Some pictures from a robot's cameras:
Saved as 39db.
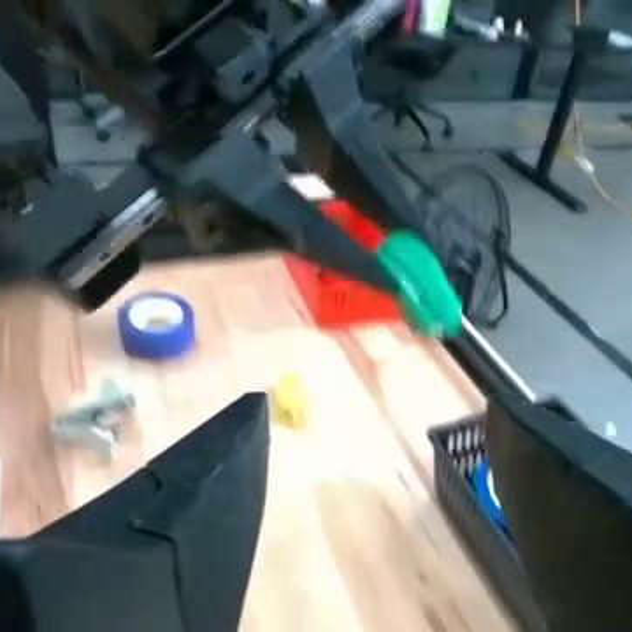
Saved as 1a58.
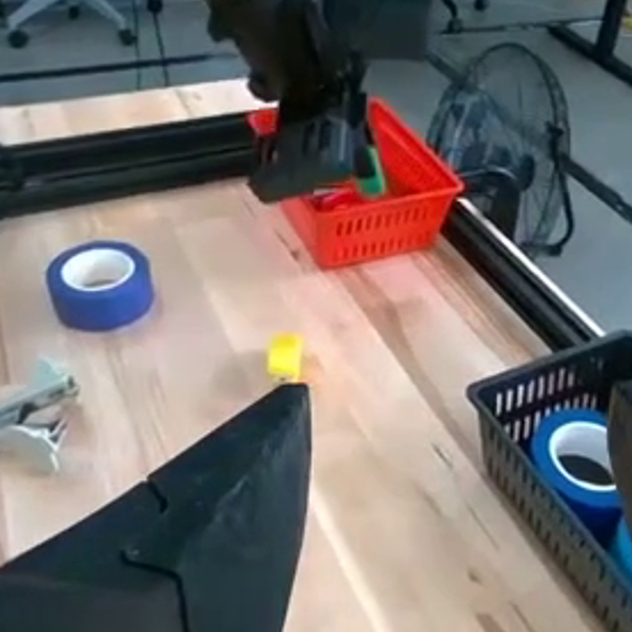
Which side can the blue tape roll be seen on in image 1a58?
left
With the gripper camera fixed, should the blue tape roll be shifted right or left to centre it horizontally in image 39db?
right
